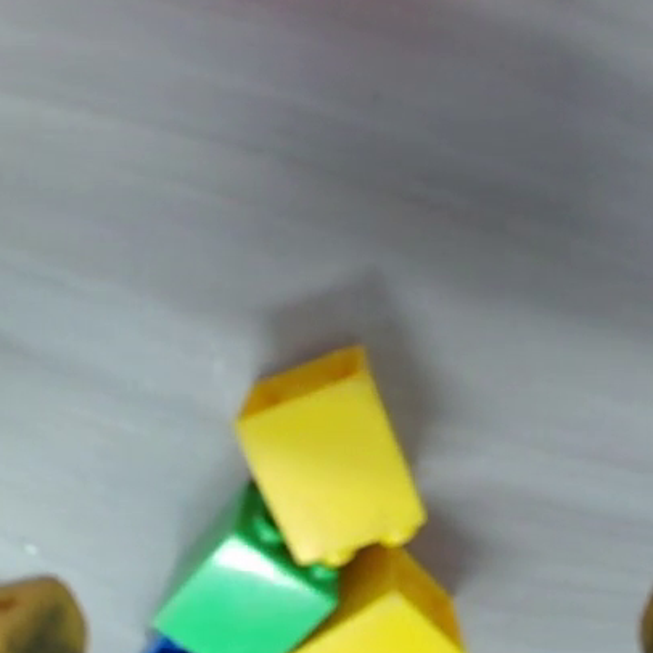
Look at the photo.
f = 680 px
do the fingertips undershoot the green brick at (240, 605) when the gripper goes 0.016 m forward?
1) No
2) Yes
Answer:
2
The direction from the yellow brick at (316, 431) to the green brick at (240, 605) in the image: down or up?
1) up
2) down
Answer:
2
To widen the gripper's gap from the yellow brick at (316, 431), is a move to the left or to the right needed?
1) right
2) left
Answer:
1
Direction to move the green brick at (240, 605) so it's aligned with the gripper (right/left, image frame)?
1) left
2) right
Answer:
2
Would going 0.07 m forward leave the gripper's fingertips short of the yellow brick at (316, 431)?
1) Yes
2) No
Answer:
2
